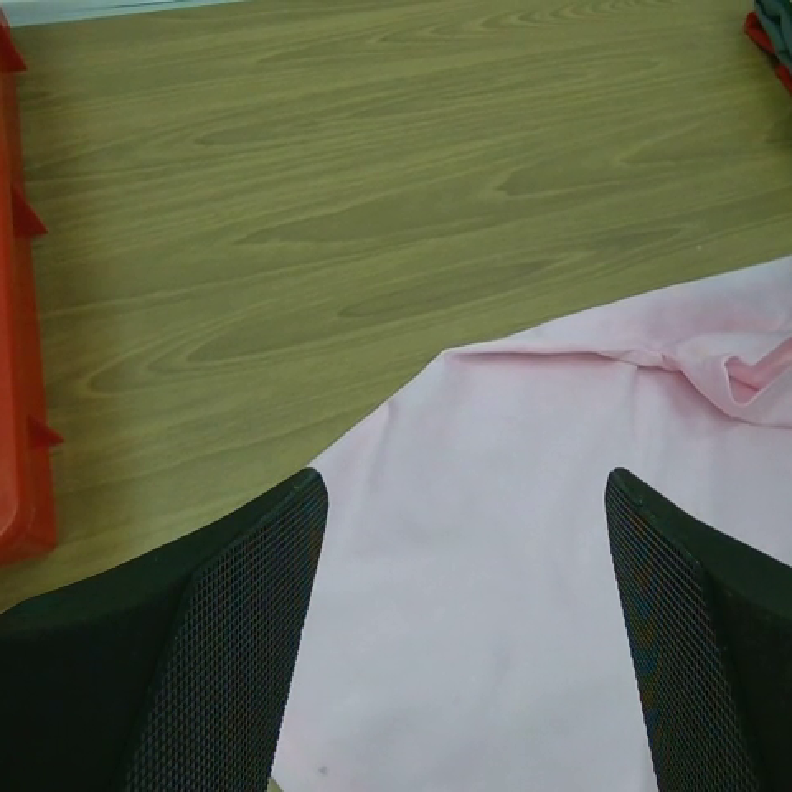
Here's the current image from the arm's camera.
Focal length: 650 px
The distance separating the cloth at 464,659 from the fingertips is 23cm.
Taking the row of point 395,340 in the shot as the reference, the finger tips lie below it.
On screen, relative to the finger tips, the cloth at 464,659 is lower.
